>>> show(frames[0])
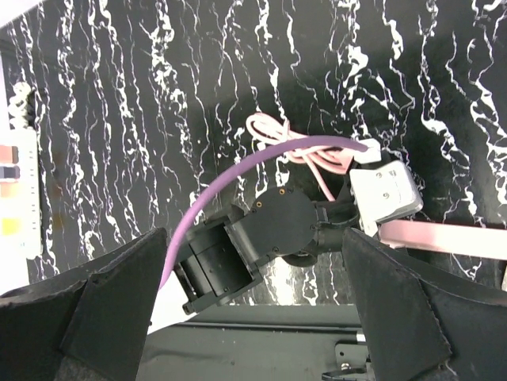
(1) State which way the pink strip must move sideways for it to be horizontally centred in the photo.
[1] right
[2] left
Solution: 2
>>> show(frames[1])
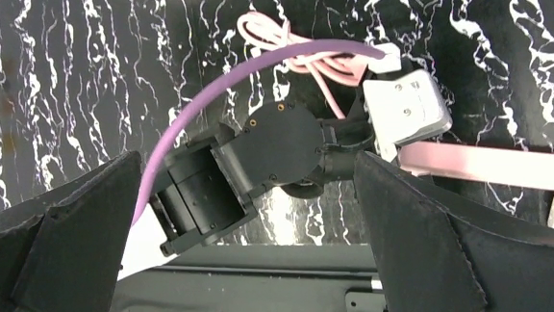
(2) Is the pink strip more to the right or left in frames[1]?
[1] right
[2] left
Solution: 1
